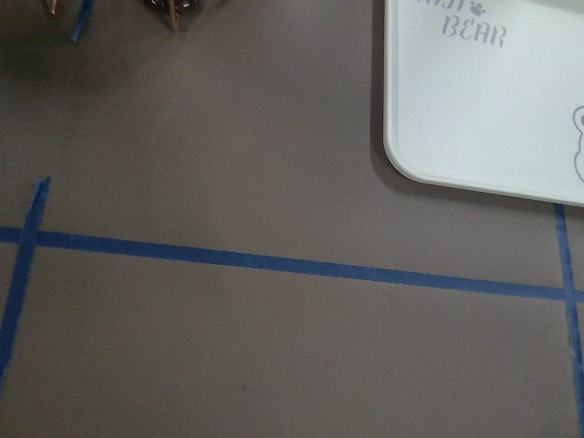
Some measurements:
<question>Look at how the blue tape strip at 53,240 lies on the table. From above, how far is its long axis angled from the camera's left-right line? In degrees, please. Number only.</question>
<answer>4</answer>
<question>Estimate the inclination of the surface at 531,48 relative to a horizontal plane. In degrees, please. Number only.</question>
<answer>1</answer>
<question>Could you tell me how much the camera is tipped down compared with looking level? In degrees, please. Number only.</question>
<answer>71</answer>
